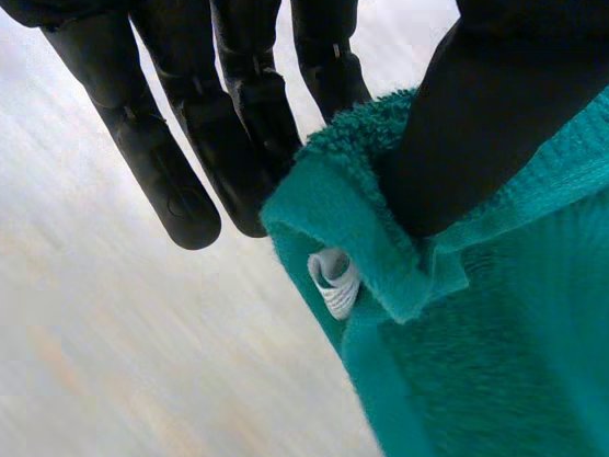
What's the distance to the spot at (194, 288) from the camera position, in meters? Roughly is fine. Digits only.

0.50

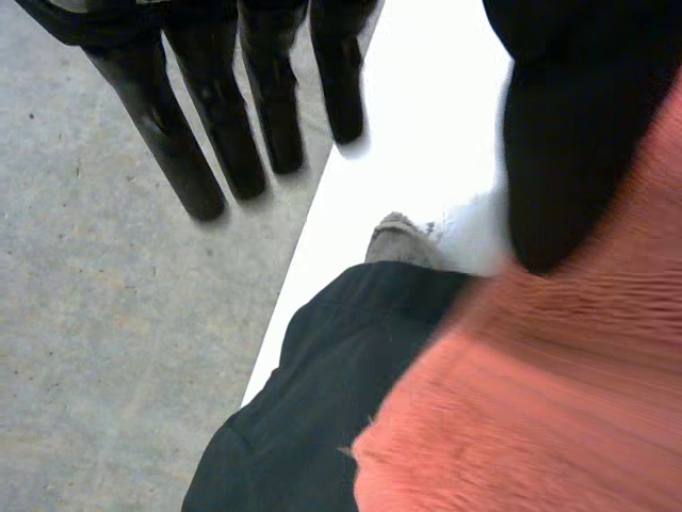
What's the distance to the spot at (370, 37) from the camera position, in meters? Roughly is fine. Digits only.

0.57

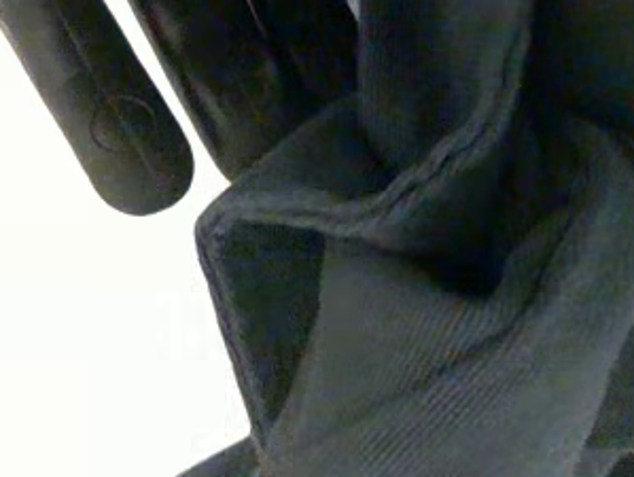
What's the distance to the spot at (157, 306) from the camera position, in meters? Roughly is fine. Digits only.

0.60

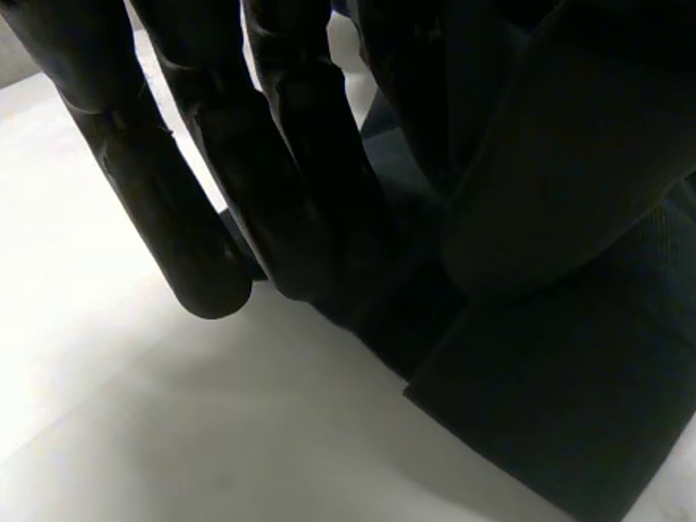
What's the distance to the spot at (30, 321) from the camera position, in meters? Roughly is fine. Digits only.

0.22

